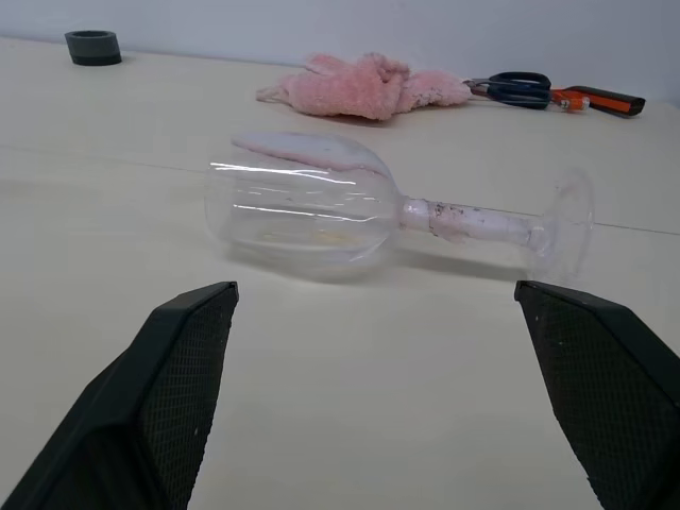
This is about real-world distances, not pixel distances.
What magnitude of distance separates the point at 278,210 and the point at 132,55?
0.541 metres

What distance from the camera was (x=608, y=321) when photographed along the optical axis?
7.2 centimetres

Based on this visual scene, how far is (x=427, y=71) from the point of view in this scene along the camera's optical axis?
48.7 cm

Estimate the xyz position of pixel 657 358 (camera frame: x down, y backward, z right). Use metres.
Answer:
(0.016, -0.064, 0.050)

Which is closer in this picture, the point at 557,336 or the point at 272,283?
the point at 557,336

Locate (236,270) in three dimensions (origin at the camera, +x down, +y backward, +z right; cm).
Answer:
(0.8, -22.1, -5.2)

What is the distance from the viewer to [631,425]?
0.210 ft

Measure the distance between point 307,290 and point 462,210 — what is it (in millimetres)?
88

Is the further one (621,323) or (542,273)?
(542,273)

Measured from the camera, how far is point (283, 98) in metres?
0.457

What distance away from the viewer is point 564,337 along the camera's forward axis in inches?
3.23

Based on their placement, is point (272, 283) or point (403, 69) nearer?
point (272, 283)

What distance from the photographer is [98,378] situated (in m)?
0.062

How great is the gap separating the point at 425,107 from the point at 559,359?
44.2cm

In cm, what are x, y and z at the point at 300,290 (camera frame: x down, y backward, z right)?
(1.8, -21.0, -1.7)

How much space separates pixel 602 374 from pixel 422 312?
13.0cm

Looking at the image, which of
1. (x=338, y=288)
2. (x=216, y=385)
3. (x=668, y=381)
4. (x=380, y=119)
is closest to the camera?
(x=668, y=381)

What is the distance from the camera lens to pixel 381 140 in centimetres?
38.7

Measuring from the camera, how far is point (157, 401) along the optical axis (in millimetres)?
61

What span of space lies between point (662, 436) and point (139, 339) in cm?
8.0

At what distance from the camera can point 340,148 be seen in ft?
0.733

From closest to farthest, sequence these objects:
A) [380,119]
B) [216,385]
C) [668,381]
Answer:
[668,381]
[216,385]
[380,119]

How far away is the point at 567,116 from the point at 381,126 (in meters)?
0.244
